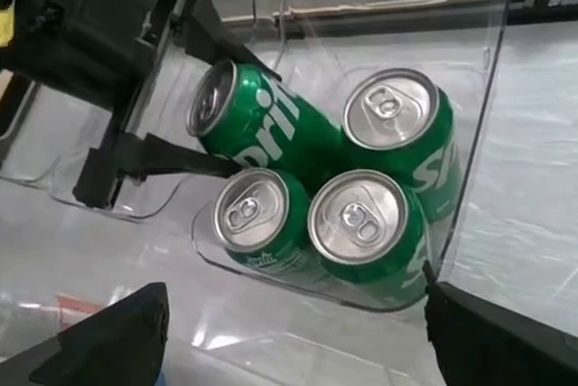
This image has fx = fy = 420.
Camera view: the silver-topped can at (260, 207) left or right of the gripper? left
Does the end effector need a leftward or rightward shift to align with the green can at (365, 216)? right
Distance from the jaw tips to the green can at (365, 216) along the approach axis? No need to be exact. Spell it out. four inches
